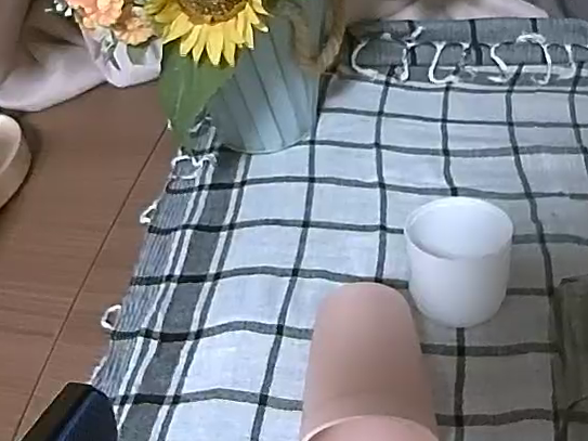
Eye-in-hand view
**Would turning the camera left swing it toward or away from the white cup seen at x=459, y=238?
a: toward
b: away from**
b: away from

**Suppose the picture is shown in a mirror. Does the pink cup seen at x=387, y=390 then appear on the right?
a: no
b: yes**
a: no

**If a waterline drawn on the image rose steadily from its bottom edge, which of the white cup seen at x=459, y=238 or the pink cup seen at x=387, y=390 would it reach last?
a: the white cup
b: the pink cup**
a: the white cup

